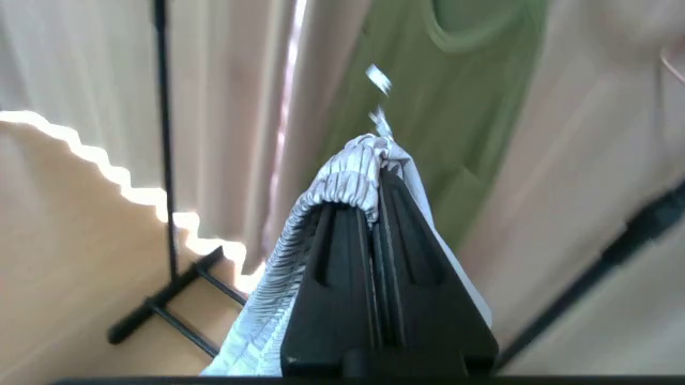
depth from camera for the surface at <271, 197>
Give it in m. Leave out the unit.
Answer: 0.908
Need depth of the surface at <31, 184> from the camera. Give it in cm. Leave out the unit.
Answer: 116.7
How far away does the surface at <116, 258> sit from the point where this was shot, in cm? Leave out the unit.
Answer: 103.1
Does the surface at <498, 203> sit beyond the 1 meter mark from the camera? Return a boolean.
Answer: false
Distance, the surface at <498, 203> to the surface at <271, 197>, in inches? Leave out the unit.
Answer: 21.4
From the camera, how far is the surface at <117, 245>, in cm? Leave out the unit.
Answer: 106.0
